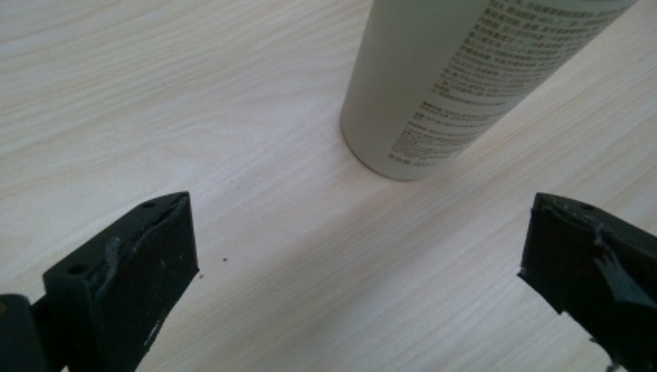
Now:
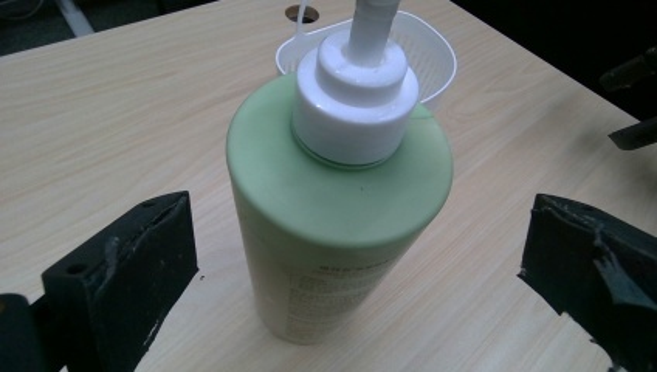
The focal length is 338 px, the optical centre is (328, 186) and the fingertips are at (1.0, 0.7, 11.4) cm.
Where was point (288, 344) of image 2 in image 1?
[380, 178]
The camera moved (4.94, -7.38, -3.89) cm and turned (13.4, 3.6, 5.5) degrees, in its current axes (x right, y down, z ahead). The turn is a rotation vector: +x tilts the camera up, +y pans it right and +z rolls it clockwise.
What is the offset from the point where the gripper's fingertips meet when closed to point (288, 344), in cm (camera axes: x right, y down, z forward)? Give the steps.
Same point in image 1: (380, 178)
Lens distortion: small
Without the rotation = (380, 178) rotated by (-13.4, -3.6, -5.5) degrees = (362, 254)
Parallax in y = 254 - 344 = -90 px
Pixels from centre = 254 - 186 = 68 px
Depth = (focal length · move down - pixels from centre · move ahead) / parallax = (338 · (-7.38) - 68 · (-3.89)) / (-90) = (-2494.44 - (-264.52)) / (-90) = -2229.92 / (-90) = 24.8 cm
Right of the camera ≈ -2.9 cm
Down from the camera ≈ 11.7 cm
Offset = (right, down, depth) - fingertips = (-2.9, 11.7, 24.8) - (1.0, 0.7, 11.4) = (-3.9, 11.0, 13.4) cm
If I closed now, would that point be between the fingertips? no
